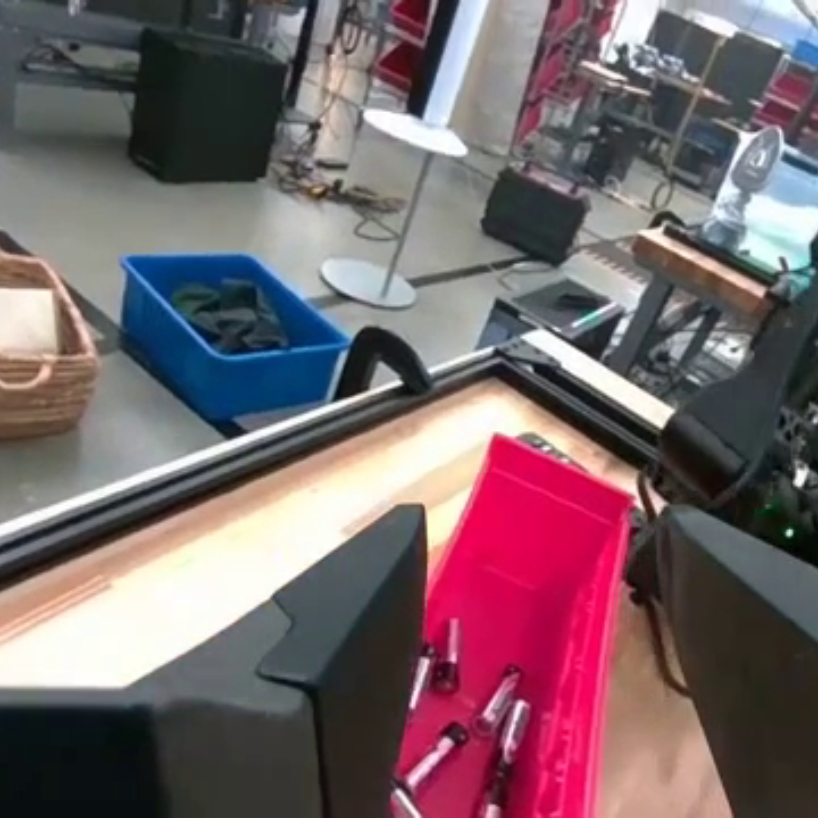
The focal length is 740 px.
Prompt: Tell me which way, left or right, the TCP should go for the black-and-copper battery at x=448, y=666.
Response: left

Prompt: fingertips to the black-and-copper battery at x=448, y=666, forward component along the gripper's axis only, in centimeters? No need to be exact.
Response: 26

